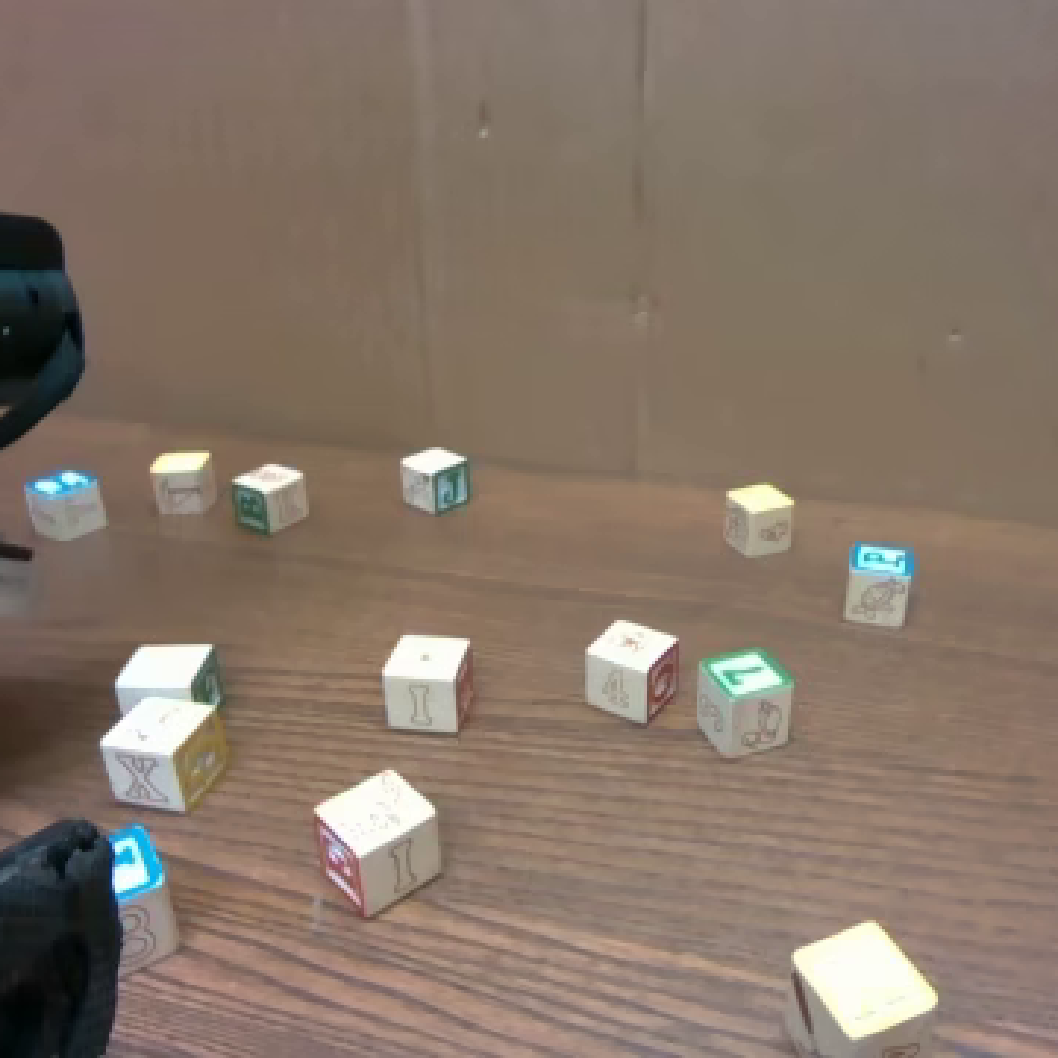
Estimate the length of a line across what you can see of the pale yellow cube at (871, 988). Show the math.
Physical size: about 3.7 cm
Opposite edges: (792, 988), (930, 988)
Apparent size = 930 - 792 = 138 px
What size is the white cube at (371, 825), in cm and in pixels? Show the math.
Physical size: about 4.0 cm
Opposite edges: (351, 787), (408, 894)
Apparent size = sqrt((408 - 351)^2 + (894 - 787)^2) = 121 px
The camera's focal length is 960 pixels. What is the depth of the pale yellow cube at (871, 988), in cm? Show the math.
Distance from the camera = focal length * physical size / apparent size = 960 * 3.7 / 138 = 25.7 cm
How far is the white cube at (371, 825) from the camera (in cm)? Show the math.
Distance from the camera = focal length * physical size / apparent size = 960 * 4.0 / 121 = 31.7 cm
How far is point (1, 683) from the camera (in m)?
0.432
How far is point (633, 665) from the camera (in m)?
0.397
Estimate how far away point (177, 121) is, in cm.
63.8
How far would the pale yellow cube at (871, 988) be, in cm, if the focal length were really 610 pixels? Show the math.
Distance from the camera = focal length * physical size / apparent size = 610 * 3.7 / 138 = 16.4 cm
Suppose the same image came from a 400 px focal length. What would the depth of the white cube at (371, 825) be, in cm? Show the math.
Distance from the camera = focal length * physical size / apparent size = 400 * 4.0 / 121 = 13.2 cm
